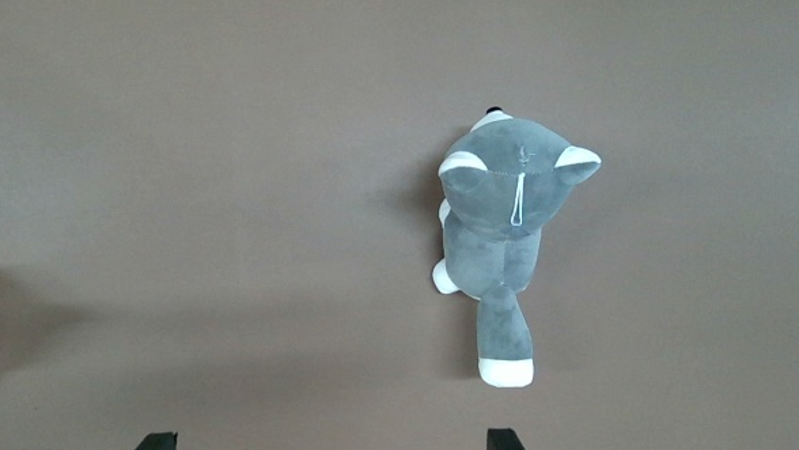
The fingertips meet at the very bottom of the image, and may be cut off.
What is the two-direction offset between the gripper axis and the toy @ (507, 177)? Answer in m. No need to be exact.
0.13 m to the right, 0.09 m up
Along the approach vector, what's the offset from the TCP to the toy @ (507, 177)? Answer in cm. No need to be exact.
about 30 cm
